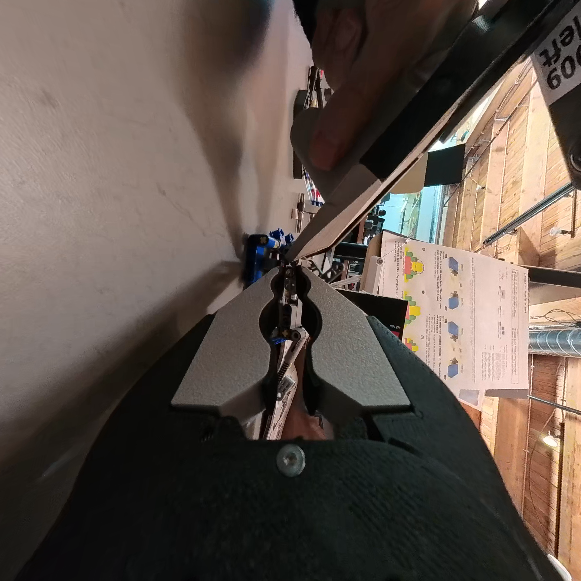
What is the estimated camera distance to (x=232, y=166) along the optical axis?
124 millimetres

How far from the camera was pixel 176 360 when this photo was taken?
0.248 feet

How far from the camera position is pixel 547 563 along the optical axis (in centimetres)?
4.1

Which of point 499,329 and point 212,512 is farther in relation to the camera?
point 499,329

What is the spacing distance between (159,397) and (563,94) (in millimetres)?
218

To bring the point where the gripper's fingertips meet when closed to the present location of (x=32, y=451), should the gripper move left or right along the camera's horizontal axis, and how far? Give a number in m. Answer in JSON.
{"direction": "left", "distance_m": 0.064}

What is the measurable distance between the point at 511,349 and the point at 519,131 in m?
6.68

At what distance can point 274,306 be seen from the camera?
106mm

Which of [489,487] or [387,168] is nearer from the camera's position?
[489,487]

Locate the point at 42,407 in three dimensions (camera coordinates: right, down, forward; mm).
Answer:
(-62, 29, 60)

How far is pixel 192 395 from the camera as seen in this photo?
0.216 ft

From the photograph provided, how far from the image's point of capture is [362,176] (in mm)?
112

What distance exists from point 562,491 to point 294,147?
4153 millimetres

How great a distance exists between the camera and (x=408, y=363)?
0.07 m

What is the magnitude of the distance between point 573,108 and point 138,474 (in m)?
0.22

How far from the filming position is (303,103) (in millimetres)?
191

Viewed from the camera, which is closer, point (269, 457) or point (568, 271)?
point (269, 457)

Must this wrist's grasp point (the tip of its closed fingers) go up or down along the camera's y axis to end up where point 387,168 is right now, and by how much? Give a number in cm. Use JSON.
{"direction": "up", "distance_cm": 3.9}

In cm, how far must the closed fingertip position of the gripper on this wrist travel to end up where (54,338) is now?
11.2

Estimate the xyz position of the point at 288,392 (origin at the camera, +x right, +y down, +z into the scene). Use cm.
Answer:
(-0.2, 12.5, 30.0)

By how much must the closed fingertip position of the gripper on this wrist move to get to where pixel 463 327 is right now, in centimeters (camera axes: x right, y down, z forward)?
(35.1, 9.0, 34.2)

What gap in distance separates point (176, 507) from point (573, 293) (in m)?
3.75

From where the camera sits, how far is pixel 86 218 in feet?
0.21

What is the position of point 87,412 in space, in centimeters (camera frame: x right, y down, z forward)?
(-6.0, 3.6, 7.2)

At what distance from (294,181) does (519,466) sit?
517.7cm

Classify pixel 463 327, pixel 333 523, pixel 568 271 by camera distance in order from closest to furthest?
pixel 333 523, pixel 463 327, pixel 568 271

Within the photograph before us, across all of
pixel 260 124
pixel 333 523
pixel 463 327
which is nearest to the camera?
pixel 333 523
